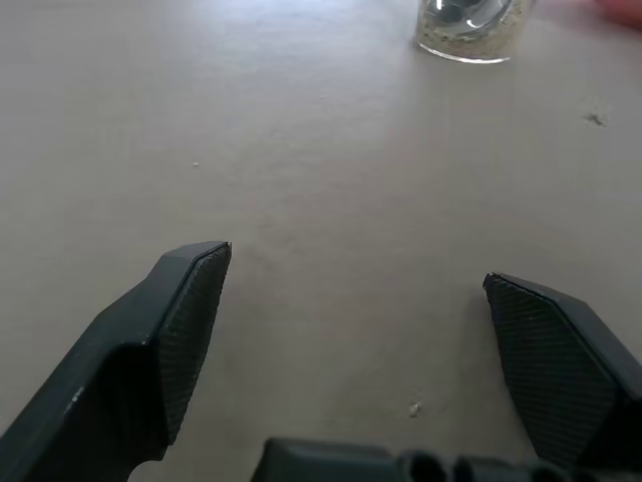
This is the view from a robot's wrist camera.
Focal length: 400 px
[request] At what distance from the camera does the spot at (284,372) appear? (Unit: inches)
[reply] Approx. 3.6 inches
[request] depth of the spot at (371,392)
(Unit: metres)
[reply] Approx. 0.091 metres
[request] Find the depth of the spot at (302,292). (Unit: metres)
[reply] Approx. 0.107 metres
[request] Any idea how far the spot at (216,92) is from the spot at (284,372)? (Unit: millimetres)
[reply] Approx. 129 millimetres
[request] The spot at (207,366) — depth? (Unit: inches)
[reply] Approx. 3.5 inches
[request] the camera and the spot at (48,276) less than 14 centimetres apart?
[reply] Yes
